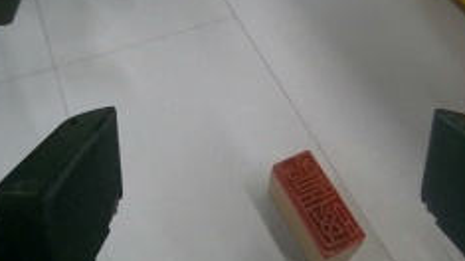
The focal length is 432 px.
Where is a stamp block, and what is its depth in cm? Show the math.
Position in the image: (315, 210)
Edge pixels: (288, 225), (340, 195)
Apparent size = sqrt((340 - 288)**2 + (225 - 195)**2) = 60 px
Actual size ~ 2.1 cm
Distance from the camera = focal length * actual size / apparent size = 432 * 2.1 / 60 = 15.1 cm
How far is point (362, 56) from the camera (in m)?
0.211
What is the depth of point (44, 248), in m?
0.066
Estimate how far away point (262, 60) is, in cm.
20.7
